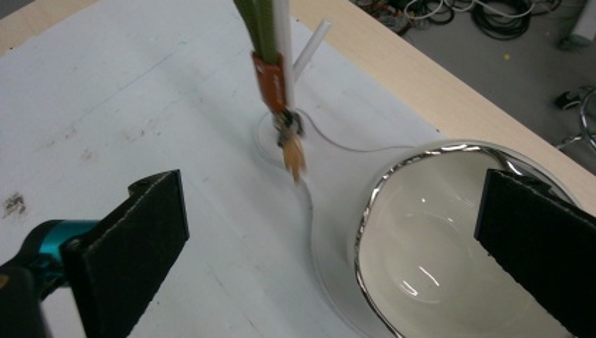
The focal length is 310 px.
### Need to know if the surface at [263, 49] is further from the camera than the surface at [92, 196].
No.

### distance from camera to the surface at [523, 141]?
31.1 centimeters.

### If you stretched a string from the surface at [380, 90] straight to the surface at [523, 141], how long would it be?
15.5 centimeters.

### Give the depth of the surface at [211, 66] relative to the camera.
33.0 centimeters.

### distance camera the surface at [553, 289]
7.1 centimeters.

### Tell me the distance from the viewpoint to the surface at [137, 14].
36.1 centimeters.

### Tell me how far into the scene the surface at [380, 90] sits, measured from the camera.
31.8 centimeters.

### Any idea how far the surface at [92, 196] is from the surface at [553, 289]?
32.3 centimeters.

